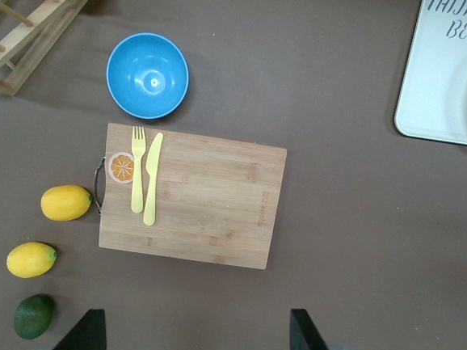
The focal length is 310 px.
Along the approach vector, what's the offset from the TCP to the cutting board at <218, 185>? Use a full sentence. For the fingertips to be even with the cutting board at <218, 185>, the arm must advance 42.9 cm.
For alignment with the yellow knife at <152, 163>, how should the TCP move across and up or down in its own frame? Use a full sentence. The sideways and vertical offset from the gripper's axis to the yellow knife at <152, 163> is 11.1 cm left and 8.8 cm up.
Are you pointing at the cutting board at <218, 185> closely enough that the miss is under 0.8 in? No
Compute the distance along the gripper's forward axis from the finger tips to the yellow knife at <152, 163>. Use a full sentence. Along the gripper's pointing direction, the yellow knife at <152, 163> lies ahead of the fingertips by 41.9 cm.
